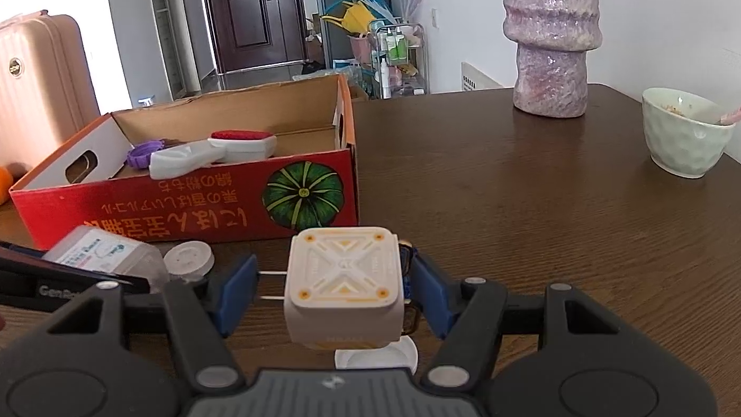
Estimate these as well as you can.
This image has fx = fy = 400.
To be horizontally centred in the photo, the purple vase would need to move left.
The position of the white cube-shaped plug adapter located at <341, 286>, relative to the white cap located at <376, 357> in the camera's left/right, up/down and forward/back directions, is 2 cm to the left, 6 cm up and 6 cm back.
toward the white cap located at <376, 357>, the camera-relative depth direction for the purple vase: closer
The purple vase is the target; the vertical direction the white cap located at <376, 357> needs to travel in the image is up.
